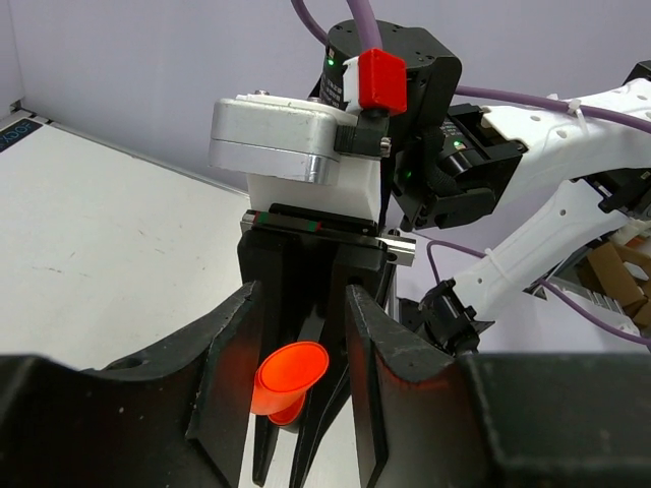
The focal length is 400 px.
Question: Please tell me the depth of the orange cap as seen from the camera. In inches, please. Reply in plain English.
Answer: Estimated at 5.3 inches.

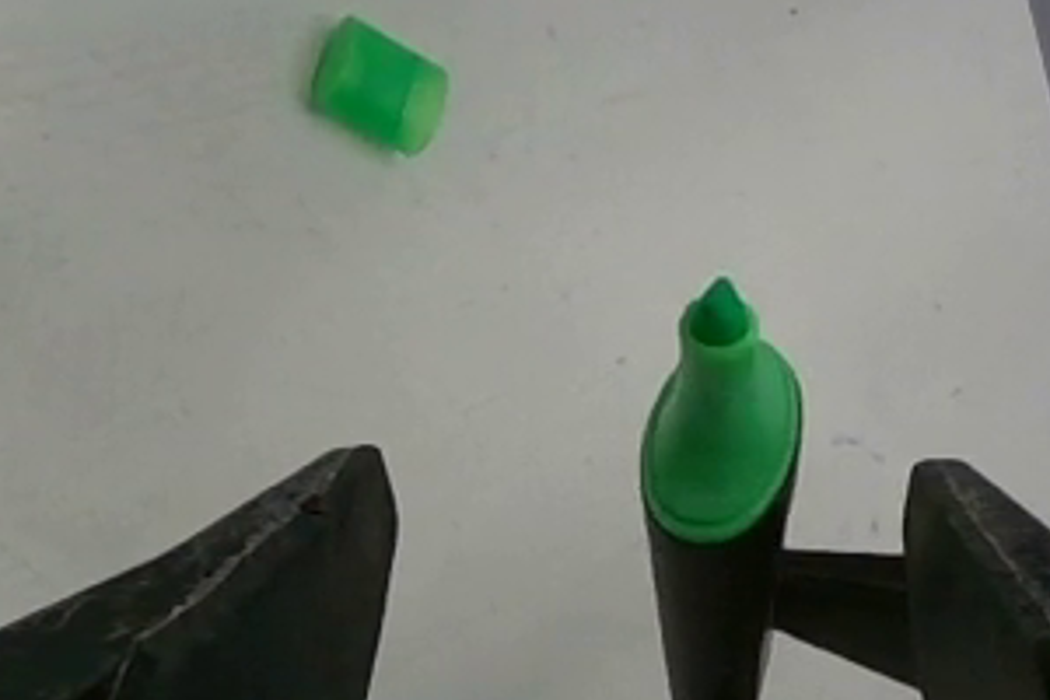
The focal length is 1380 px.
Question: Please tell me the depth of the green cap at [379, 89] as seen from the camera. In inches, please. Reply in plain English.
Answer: Estimated at 13.9 inches.

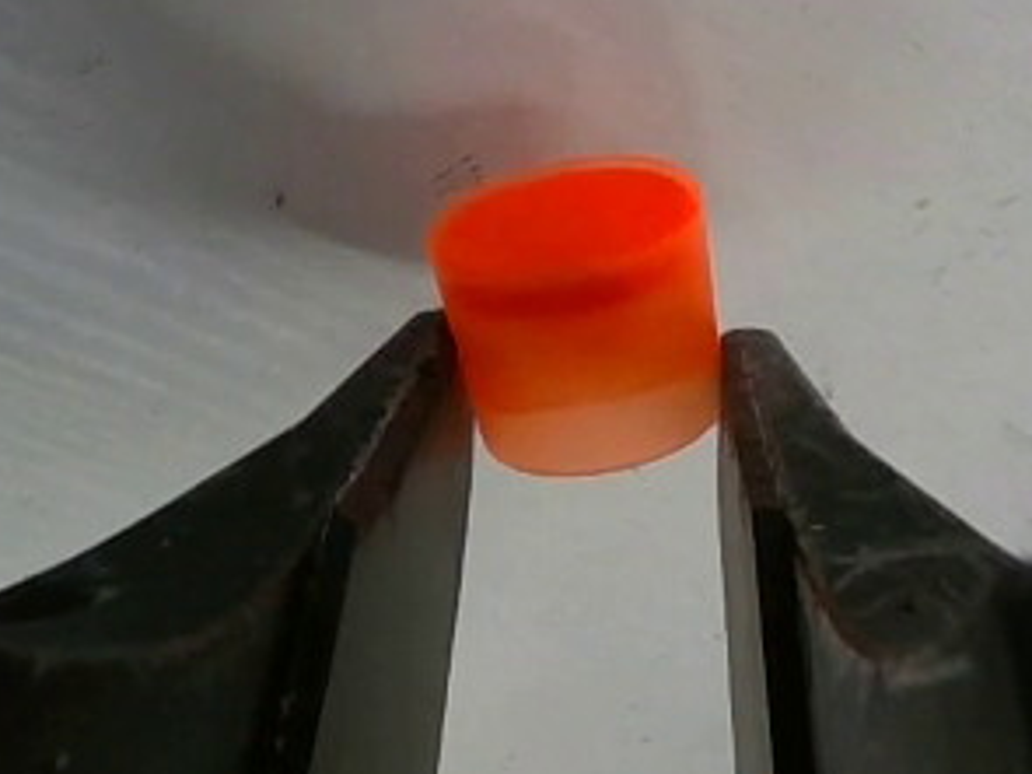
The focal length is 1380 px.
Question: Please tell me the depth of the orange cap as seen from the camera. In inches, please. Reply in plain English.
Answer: Estimated at 5.0 inches.

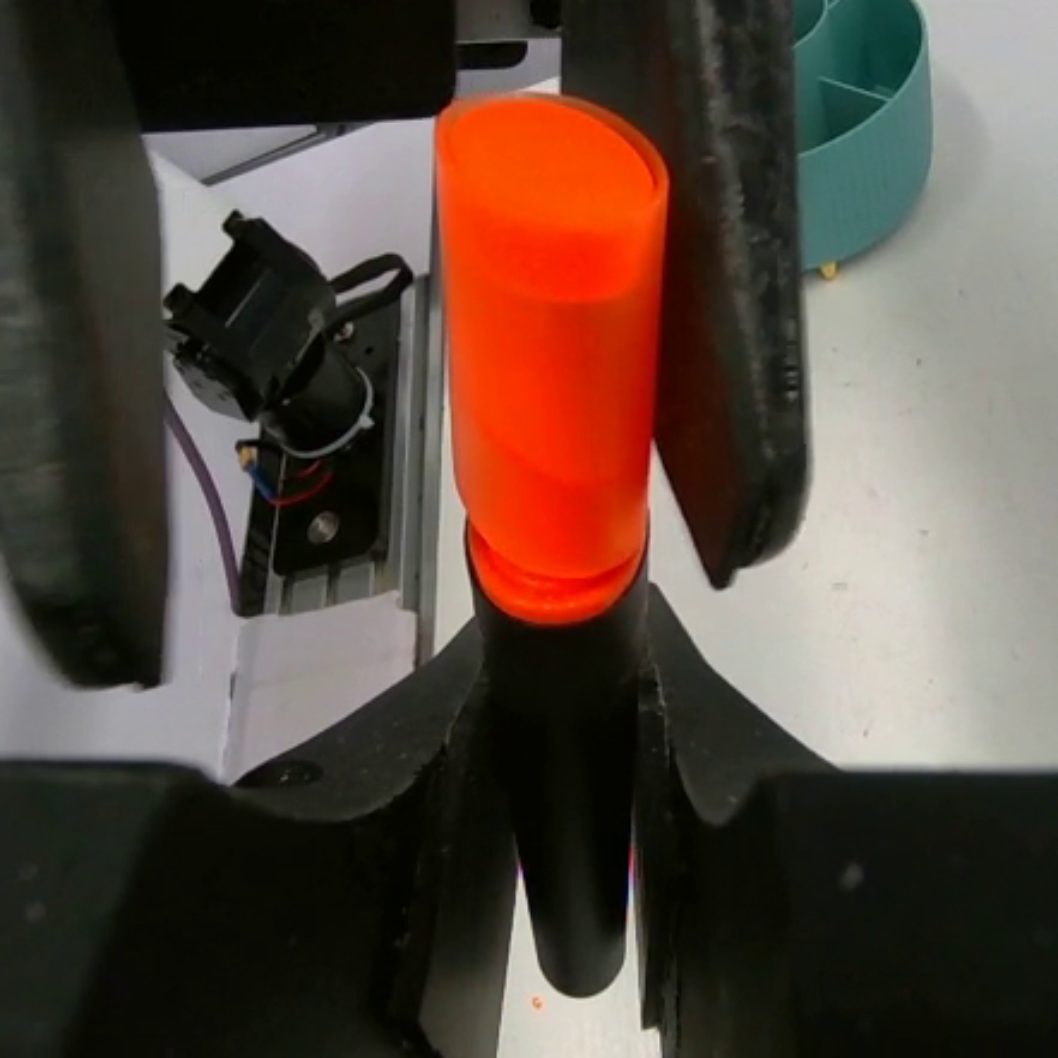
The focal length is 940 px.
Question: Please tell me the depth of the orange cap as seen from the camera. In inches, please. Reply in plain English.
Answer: Estimated at 2.4 inches.

